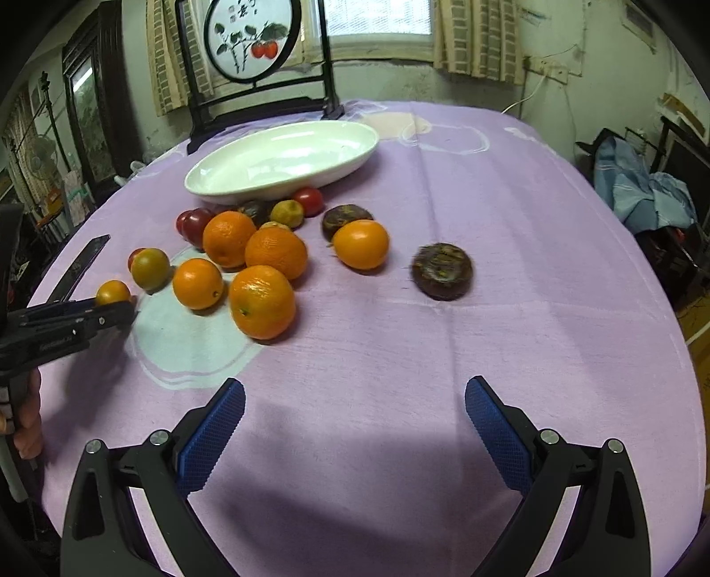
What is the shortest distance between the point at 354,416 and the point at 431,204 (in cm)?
20.2

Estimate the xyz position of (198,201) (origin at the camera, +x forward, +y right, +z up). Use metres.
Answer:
(0.295, -0.206, 0.132)

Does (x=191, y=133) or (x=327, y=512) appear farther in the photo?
(x=191, y=133)

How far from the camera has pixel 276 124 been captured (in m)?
0.49

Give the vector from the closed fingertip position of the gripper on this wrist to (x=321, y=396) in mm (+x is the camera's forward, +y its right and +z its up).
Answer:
(8, -20, -12)

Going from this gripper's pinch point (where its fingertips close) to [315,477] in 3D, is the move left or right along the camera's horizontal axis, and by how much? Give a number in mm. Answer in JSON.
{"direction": "left", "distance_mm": 20}

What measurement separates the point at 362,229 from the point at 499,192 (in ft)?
0.60

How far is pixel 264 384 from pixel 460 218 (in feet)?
0.68

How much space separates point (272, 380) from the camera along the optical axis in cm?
14.5

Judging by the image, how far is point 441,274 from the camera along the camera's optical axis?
166 millimetres

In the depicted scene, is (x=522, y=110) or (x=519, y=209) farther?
(x=522, y=110)

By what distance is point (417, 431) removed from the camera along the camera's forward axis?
0.12 meters

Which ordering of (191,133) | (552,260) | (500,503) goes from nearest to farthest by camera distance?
(500,503) < (552,260) < (191,133)

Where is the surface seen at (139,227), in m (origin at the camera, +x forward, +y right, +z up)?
(0.283, -0.304, 0.106)

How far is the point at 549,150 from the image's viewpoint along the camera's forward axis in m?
0.36

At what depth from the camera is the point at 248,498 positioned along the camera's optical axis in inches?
4.01

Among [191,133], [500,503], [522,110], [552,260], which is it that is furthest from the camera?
[522,110]

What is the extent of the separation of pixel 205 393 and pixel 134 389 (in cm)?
6.7

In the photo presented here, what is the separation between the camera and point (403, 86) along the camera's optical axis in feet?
2.79

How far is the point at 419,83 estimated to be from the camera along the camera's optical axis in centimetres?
82.3

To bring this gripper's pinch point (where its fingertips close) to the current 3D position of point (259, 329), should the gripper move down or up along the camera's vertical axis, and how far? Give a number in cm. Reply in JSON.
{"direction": "up", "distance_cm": 2.2}

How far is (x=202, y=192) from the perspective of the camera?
0.23 m

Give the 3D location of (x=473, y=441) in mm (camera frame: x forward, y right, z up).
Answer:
(113, 57, -68)

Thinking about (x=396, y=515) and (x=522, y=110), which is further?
(x=522, y=110)

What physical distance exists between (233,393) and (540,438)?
0.365ft

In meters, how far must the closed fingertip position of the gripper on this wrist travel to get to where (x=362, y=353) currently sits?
0.02

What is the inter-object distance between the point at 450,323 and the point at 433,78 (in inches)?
44.67
